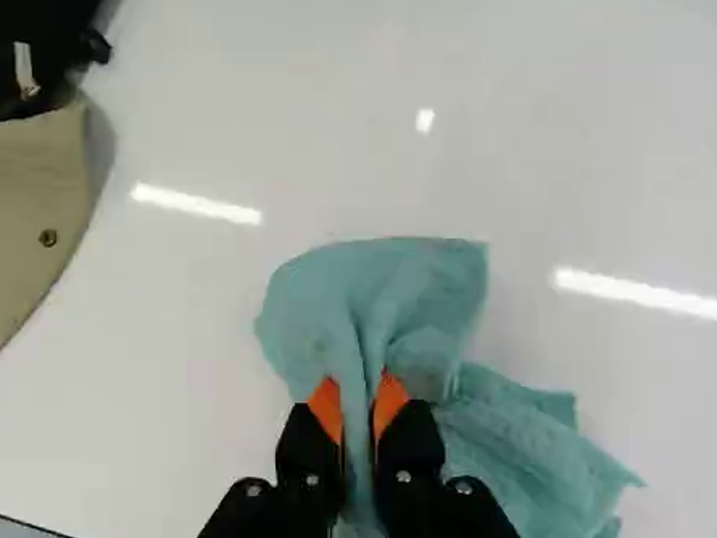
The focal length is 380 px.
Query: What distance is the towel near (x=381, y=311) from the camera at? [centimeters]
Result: The towel near (x=381, y=311) sits about 15.4 centimeters away.
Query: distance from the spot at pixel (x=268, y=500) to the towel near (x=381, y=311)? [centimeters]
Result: Just about 7.9 centimeters.
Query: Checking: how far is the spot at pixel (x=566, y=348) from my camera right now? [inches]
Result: Maybe 8.4 inches.
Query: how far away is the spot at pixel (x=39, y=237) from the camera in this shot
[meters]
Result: That's 0.255 meters.
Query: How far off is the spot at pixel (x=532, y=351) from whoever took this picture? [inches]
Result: That's 8.5 inches.
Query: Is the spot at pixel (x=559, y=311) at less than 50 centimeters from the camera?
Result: Yes.
